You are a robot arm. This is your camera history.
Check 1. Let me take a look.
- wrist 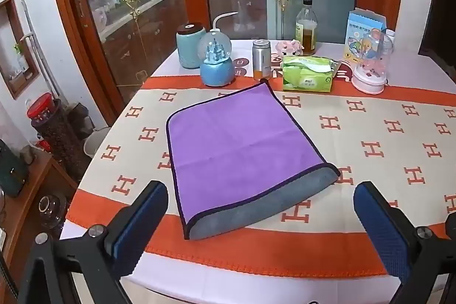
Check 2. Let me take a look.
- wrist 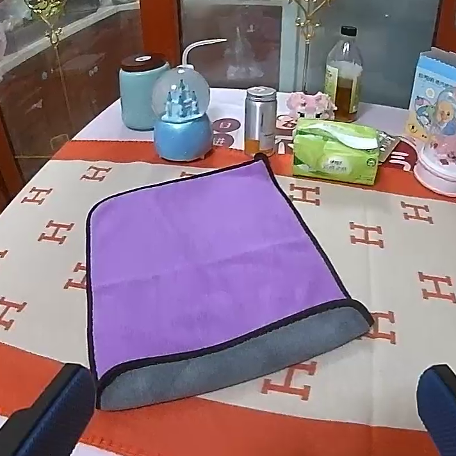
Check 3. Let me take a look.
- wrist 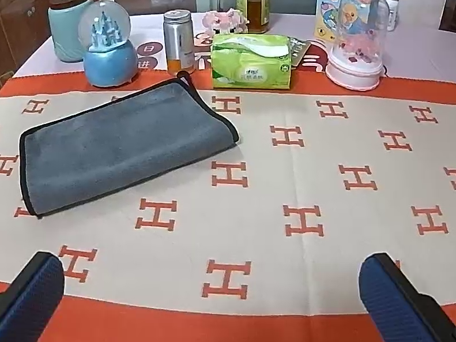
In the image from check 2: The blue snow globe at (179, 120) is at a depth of 60.1 cm.
